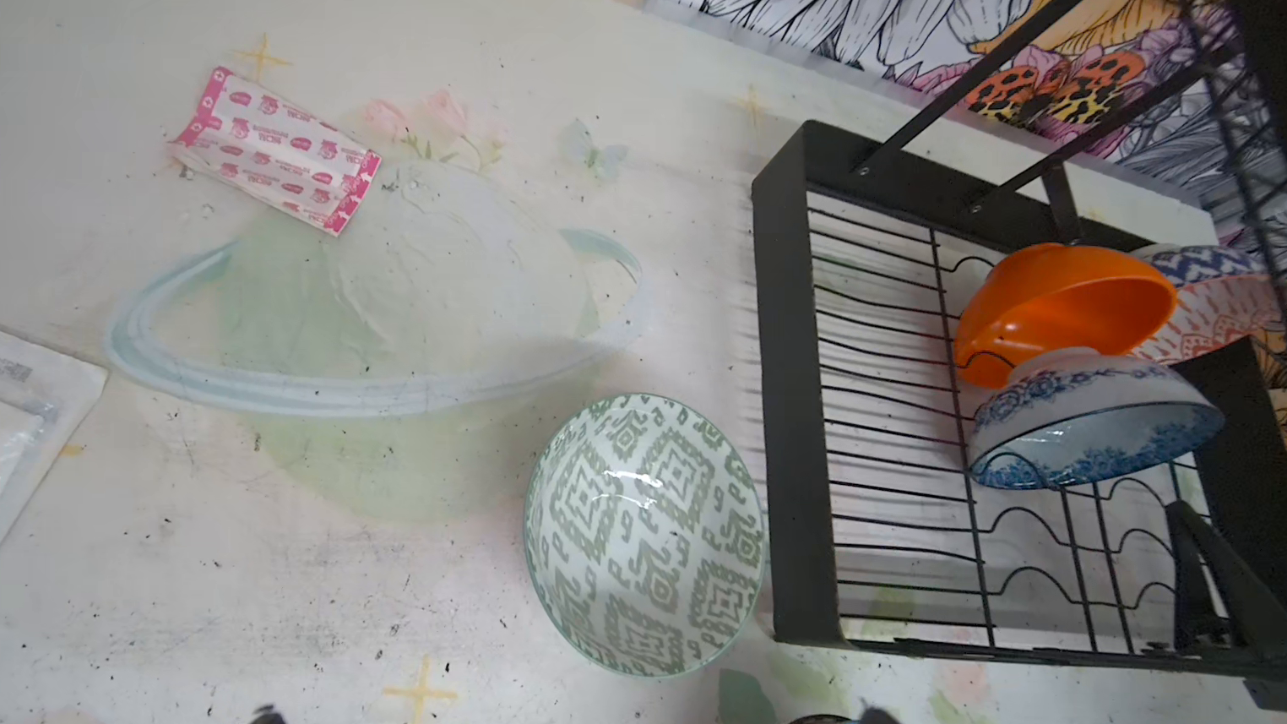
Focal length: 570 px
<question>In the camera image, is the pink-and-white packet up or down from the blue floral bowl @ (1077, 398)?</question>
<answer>Up</answer>
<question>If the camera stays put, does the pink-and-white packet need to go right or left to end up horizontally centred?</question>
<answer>Right</answer>
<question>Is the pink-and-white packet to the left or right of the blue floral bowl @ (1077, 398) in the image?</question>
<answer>Left</answer>
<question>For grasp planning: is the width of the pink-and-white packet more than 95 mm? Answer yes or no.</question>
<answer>No</answer>
